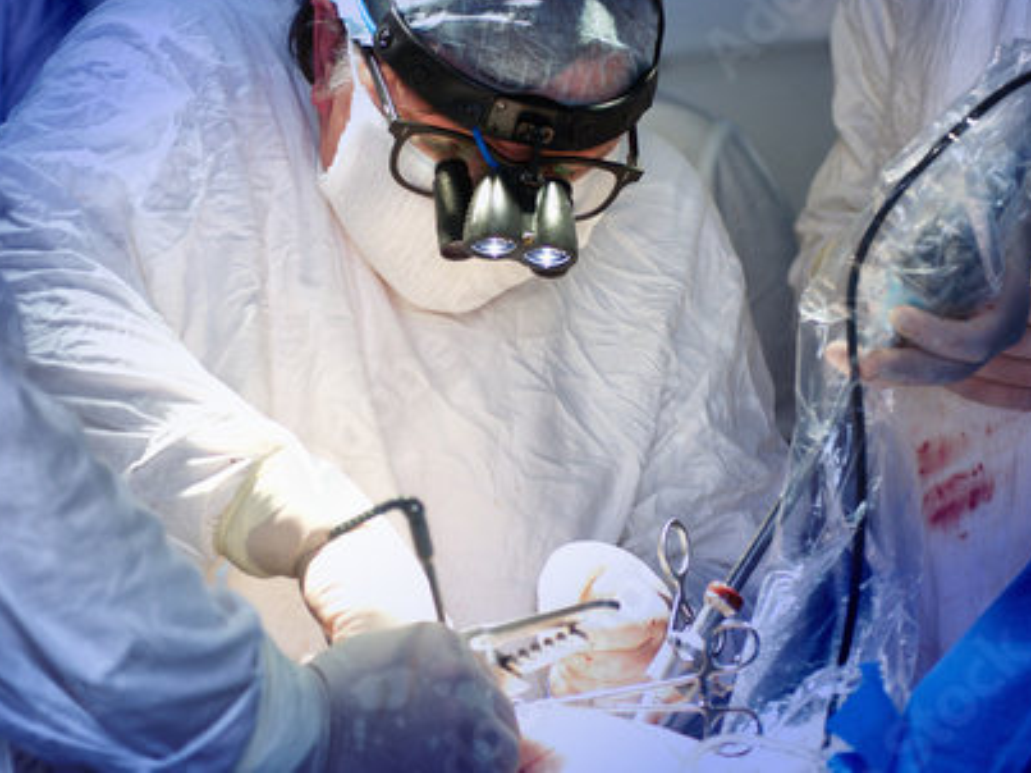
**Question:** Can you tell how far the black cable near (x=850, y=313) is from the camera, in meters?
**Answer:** 1.26 m

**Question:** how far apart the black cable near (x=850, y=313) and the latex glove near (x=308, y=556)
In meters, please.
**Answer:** 0.43 m

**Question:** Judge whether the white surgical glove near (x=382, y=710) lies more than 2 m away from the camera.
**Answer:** no

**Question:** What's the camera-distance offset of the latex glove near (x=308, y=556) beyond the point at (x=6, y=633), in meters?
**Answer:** 0.24 m

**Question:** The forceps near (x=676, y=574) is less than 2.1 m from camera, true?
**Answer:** yes

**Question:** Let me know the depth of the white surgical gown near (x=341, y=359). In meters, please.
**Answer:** 1.35 m

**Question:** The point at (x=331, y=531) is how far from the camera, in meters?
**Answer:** 1.19 m

